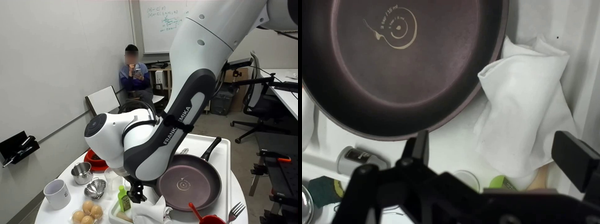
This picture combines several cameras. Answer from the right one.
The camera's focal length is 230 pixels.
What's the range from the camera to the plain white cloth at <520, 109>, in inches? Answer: 9.5 in
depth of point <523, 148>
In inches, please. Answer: 9.9 in
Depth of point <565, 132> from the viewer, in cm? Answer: 14.7 cm
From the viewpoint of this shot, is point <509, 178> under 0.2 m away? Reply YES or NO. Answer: NO
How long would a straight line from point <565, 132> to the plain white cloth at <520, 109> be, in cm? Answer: 9.5 cm
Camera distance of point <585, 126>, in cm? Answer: 27.1 cm
